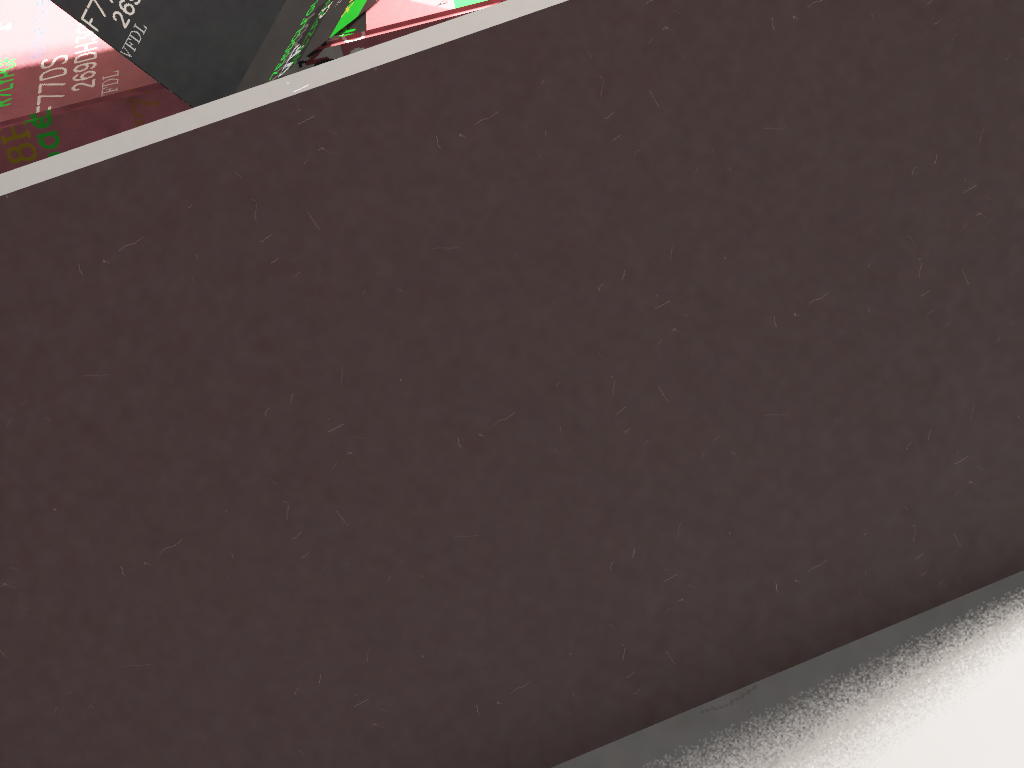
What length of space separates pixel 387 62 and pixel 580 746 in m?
0.170

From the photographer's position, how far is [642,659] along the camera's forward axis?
0.774 meters

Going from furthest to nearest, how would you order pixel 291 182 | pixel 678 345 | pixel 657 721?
pixel 657 721
pixel 678 345
pixel 291 182

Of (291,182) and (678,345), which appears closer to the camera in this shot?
(291,182)

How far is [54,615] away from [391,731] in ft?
0.272

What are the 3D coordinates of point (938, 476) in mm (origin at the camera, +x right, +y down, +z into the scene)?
(81, 18, 787)

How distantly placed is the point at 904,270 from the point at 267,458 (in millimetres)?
129

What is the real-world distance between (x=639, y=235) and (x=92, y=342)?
0.338 feet

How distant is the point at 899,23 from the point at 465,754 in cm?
16.0

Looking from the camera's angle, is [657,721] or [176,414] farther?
[657,721]

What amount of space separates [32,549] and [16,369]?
1.48 inches

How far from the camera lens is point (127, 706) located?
714 millimetres

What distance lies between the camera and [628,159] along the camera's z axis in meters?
0.701

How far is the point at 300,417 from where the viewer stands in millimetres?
697

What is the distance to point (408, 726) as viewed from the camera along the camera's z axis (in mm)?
752

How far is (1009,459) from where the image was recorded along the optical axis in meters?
0.794

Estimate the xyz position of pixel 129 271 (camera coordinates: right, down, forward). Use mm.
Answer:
(-61, -18, 661)

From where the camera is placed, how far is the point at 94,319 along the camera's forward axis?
0.663 meters

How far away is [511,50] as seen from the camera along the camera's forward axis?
0.675 m

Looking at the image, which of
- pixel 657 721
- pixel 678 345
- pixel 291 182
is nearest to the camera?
pixel 291 182

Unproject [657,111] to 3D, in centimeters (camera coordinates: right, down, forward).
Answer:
(2.5, -4.6, 69.8)

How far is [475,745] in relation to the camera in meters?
0.764

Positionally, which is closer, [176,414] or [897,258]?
[176,414]
